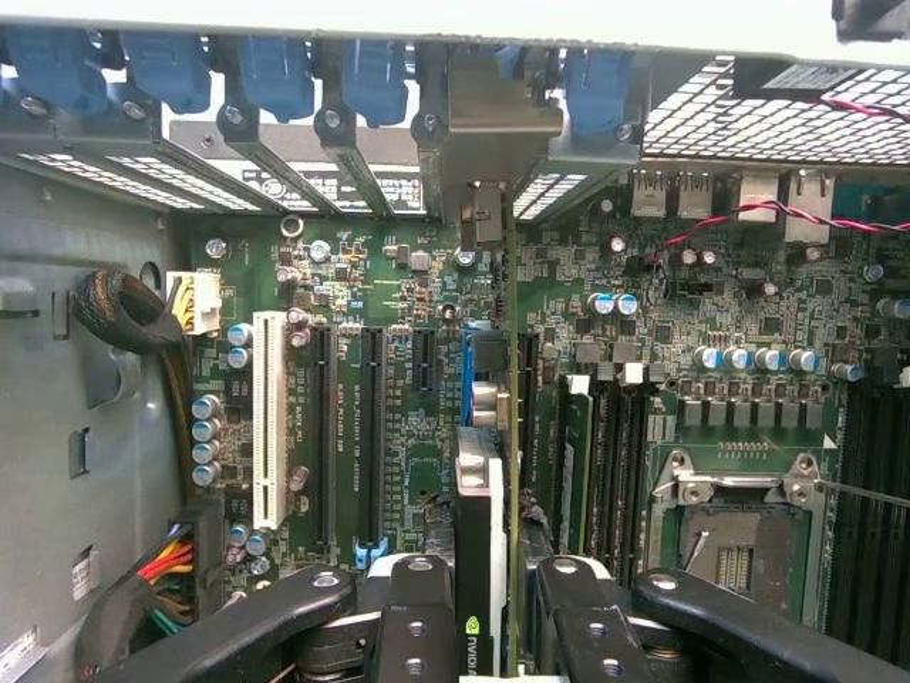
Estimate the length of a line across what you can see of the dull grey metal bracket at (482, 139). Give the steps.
Real span ≈ 2.2 cm
Opposite edges: (446, 136), (547, 147)
Span in pixels = √((547 - 446)² + (147 - 136)²) = 102 px
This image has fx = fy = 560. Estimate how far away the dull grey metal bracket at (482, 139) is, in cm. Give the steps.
Distance from the camera = focal length × real span / span in pixels = 560 × 2.2 / 102 = 12.1 cm
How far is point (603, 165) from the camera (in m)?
0.12
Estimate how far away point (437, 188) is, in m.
0.16
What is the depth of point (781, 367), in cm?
23.3
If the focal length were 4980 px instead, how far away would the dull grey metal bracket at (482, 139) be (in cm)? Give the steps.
Distance from the camera = focal length × real span / span in pixels = 4980 × 2.2 / 102 = 107.4 cm
